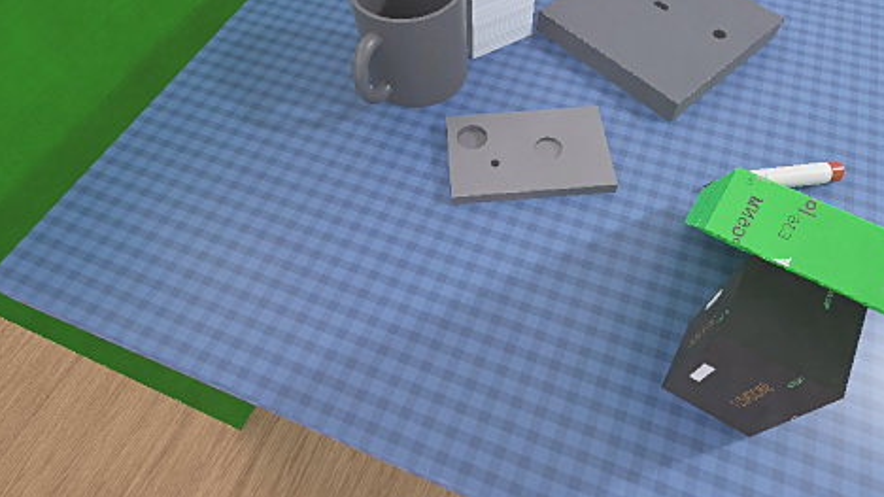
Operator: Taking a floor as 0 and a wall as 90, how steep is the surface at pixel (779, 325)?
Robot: 0°
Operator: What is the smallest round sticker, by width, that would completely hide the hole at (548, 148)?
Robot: 1.9cm
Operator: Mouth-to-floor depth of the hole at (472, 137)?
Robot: 0.6cm
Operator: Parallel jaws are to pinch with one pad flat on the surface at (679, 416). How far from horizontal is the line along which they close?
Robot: 90°
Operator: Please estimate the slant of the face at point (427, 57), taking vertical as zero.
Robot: 0°
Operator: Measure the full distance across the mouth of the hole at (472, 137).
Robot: 2.2cm
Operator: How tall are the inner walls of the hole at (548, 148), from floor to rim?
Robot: 0.3cm
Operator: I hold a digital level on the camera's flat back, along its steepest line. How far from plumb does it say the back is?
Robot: 61°
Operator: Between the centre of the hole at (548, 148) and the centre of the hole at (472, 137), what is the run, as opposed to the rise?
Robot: 5.2cm
